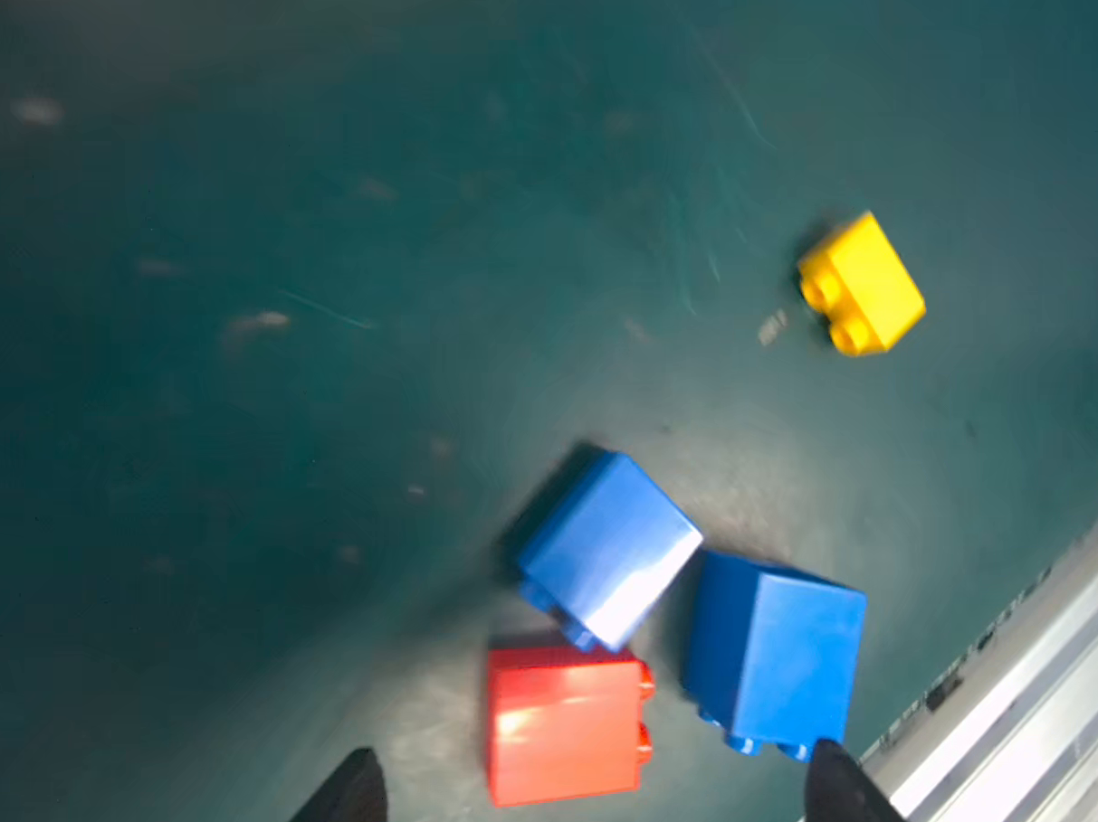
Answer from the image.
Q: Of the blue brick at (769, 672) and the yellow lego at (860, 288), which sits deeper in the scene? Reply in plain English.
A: Comparing the blue brick at (769, 672) with the yellow lego at (860, 288), the object at greater depth is the yellow lego.
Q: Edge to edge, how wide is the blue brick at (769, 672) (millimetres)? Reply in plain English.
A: To fit around the blue brick at (769, 672), the fingers should spread 42mm.
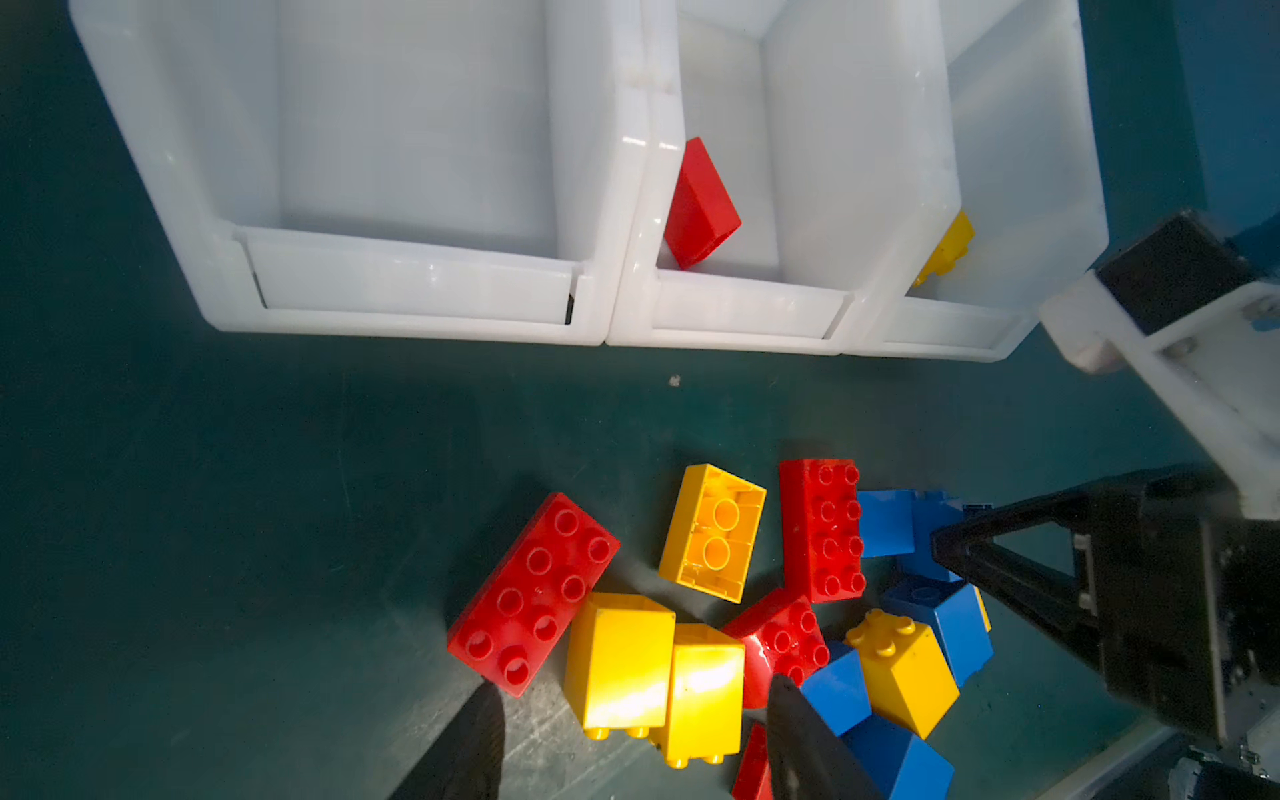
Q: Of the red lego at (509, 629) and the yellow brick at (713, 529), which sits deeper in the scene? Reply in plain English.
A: Comparing the red lego at (509, 629) with the yellow brick at (713, 529), the object at greater depth is the yellow brick.
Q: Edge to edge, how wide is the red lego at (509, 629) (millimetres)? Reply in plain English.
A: To fit around the red lego at (509, 629), the fingers should spread 33mm.
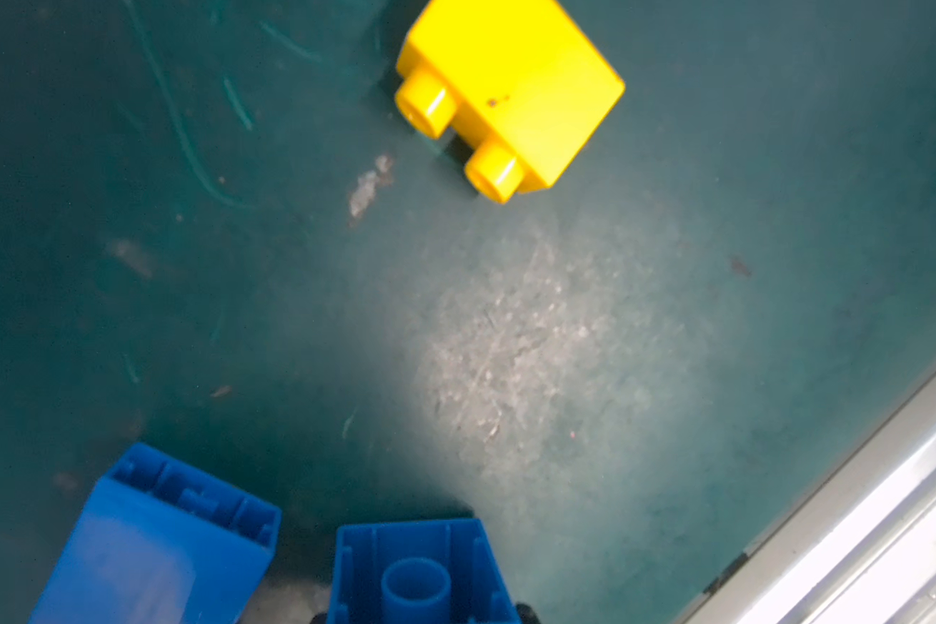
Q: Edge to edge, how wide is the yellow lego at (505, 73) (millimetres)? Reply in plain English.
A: To fit around the yellow lego at (505, 73), the fingers should spread 32mm.
